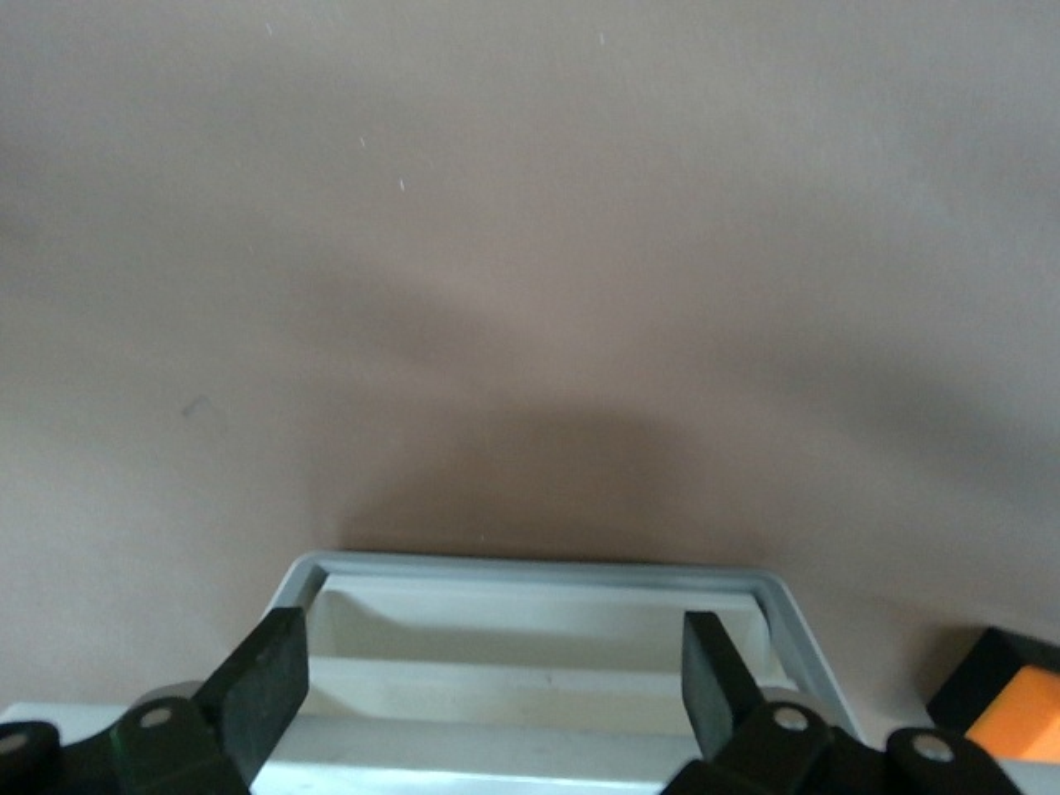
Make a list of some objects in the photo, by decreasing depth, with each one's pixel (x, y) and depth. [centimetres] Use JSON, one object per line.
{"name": "orange and black block", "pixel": [1006, 694], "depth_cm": 36.0}
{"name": "white plastic tray", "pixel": [529, 674], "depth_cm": 30.5}

